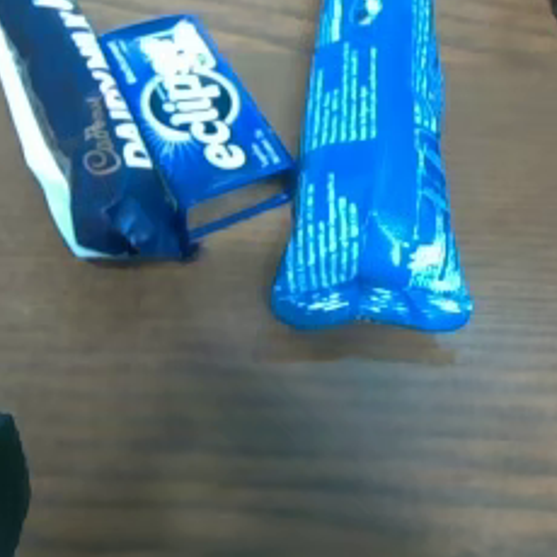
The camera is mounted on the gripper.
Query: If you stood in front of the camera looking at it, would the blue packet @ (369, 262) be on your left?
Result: Yes.
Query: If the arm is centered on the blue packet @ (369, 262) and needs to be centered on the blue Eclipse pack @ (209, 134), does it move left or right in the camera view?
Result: Left.
